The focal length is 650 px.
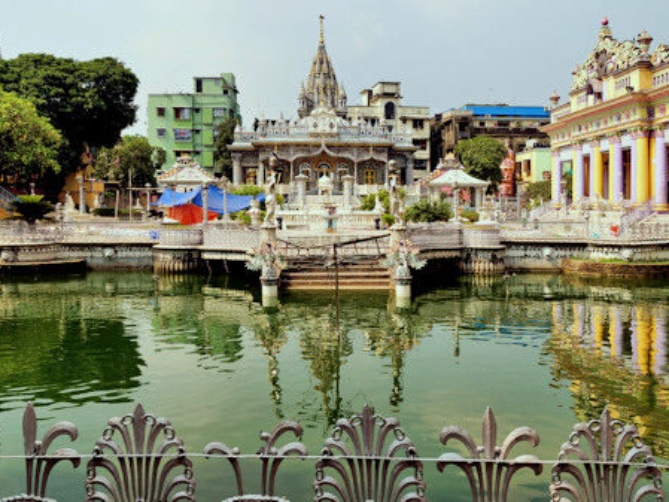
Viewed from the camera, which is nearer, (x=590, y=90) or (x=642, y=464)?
(x=642, y=464)

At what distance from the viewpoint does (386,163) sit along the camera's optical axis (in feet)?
201

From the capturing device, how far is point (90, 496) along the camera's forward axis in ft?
15.7

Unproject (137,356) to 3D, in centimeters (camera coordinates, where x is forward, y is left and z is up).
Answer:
(1331, 398, -214)

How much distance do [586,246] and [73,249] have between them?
2190 cm

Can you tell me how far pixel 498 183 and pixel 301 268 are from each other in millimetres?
43252

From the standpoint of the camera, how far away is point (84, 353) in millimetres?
13600

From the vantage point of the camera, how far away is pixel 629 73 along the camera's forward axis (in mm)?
32360

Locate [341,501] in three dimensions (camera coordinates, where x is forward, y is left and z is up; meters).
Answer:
(4.91, -0.06, -1.89)

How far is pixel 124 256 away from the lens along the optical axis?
95.1ft

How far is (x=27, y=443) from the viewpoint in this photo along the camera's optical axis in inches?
186

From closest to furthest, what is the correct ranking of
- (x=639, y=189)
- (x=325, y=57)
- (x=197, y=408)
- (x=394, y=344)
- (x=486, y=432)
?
1. (x=486, y=432)
2. (x=197, y=408)
3. (x=394, y=344)
4. (x=639, y=189)
5. (x=325, y=57)

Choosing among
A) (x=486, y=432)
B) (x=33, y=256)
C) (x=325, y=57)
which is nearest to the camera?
(x=486, y=432)

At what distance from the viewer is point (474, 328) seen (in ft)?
52.0

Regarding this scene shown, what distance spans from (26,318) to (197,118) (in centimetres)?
5966

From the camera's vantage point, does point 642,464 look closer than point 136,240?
Yes

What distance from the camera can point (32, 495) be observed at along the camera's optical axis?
4.82 metres

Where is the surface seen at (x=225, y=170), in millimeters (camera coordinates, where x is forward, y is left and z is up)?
(71660, 11899, 8823)

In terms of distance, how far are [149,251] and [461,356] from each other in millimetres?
19532

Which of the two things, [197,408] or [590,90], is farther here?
[590,90]

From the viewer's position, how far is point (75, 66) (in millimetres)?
52365

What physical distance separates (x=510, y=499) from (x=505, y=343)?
7.84 m

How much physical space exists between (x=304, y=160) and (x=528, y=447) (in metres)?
53.5
